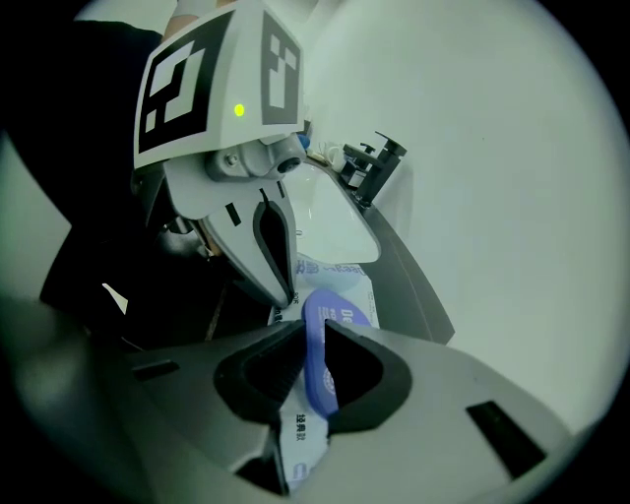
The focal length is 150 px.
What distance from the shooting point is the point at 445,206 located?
0.806 feet

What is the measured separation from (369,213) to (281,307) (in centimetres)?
33.5

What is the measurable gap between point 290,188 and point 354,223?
0.271 m

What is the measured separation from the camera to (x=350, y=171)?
0.414 metres

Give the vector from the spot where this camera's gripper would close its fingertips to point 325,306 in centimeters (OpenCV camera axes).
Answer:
(1.5, -0.3, 2.0)

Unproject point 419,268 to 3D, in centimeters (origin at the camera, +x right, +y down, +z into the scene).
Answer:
(23.7, 4.1, 29.8)

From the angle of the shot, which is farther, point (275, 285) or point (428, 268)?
point (428, 268)

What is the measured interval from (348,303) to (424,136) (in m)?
0.420

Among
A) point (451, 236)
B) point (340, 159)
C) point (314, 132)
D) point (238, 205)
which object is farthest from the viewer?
point (314, 132)

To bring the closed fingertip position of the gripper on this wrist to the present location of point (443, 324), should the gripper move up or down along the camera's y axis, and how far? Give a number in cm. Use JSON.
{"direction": "down", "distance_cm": 8.9}

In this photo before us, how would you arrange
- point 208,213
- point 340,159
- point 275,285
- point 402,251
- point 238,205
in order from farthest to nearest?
point 340,159
point 402,251
point 275,285
point 238,205
point 208,213

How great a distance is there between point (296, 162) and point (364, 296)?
14.2 centimetres

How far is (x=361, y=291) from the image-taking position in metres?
0.151

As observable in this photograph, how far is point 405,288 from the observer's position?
0.778ft

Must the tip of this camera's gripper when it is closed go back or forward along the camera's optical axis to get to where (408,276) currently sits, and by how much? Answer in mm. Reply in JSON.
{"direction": "forward", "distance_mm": 157}

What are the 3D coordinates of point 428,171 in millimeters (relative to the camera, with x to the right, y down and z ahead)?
(258, -180, 269)

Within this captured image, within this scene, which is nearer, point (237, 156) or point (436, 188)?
point (237, 156)

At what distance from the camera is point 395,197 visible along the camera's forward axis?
358mm

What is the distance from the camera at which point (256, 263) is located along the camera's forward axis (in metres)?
0.108

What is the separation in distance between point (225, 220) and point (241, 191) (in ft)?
0.084

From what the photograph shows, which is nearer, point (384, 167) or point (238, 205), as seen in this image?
point (238, 205)

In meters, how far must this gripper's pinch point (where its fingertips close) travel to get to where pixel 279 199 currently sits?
0.105

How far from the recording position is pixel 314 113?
0.788 metres

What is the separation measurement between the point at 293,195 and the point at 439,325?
531 millimetres

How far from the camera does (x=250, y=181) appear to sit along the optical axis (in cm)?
10.3

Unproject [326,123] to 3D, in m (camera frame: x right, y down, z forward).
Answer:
(0.055, -0.685, 0.659)

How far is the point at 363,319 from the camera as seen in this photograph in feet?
0.414
